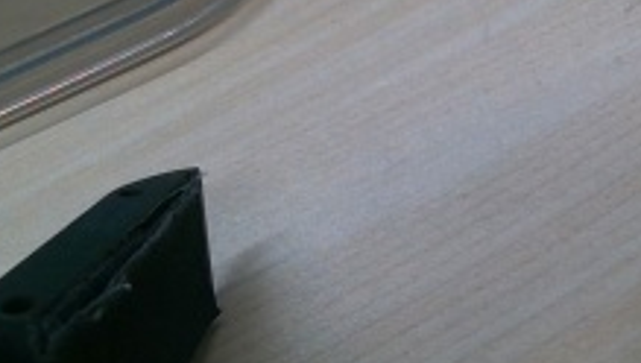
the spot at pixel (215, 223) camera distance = 11.1 cm
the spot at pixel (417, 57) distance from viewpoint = 11.8 cm
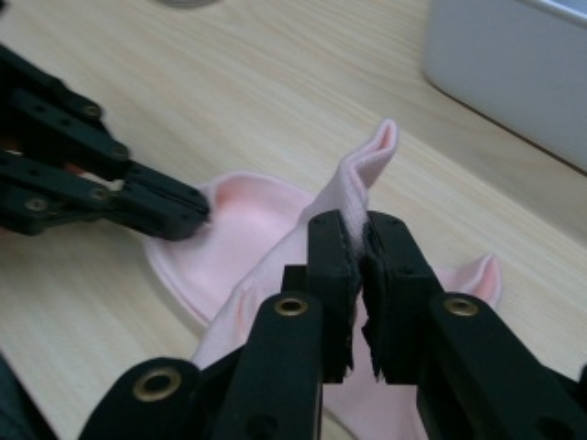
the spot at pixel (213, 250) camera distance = 20.0 cm
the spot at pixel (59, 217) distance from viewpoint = 16.3 cm
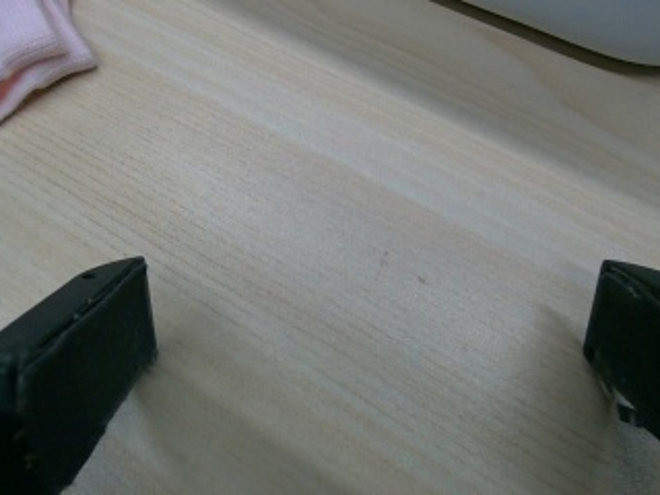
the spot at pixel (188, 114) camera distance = 12.9 cm
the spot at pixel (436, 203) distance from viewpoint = 11.5 cm
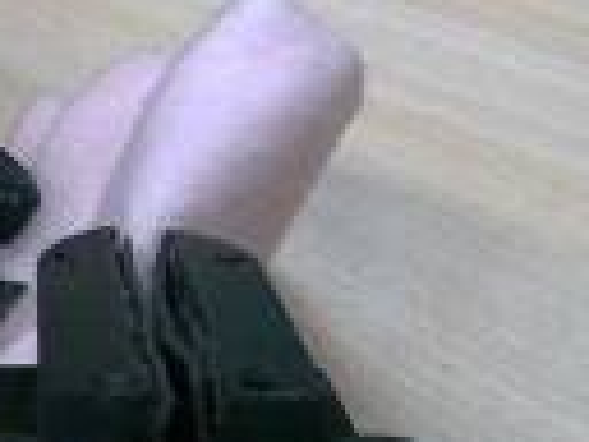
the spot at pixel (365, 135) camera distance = 18.2 cm
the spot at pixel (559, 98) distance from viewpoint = 18.3 cm
